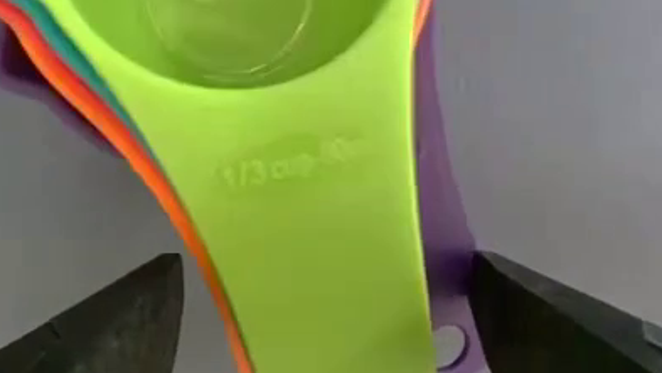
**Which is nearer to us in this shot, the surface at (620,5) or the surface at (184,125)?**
I'd say the surface at (184,125).

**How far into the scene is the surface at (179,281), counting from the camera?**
I'd estimate 97 mm.

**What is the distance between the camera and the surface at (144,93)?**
About 64 mm.

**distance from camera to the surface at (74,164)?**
Its depth is about 147 mm.

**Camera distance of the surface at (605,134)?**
It's roughly 171 mm from the lens.

